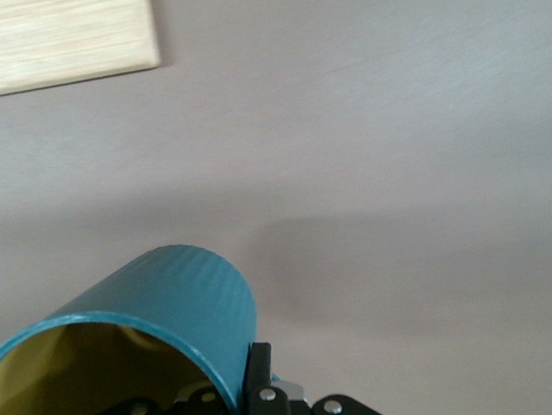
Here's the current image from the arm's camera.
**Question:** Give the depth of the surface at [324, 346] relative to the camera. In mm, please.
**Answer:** 283 mm

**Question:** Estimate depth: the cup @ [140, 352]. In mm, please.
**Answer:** 199 mm

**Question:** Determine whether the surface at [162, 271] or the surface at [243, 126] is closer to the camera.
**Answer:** the surface at [162, 271]

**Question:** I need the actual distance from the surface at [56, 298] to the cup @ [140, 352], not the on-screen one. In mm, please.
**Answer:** 130 mm

